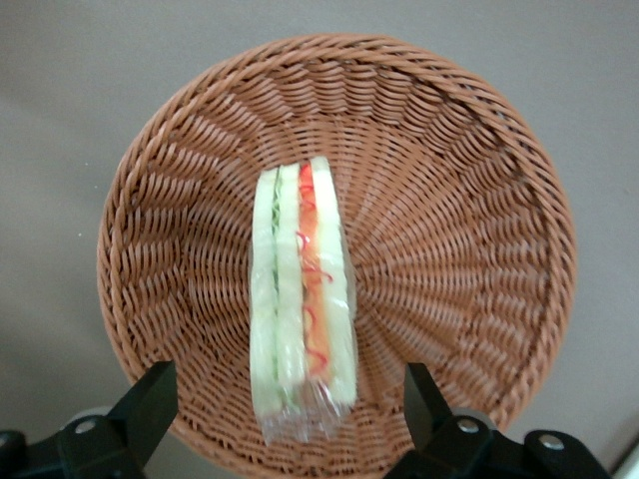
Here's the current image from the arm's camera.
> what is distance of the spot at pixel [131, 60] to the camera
26.6 centimetres.
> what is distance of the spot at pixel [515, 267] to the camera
25.3 centimetres.
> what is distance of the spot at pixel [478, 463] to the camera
9.2 centimetres.
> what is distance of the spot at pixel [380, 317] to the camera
27.8 centimetres.
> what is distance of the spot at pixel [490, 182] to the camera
24.6 centimetres.
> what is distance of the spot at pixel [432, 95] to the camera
22.3 centimetres.
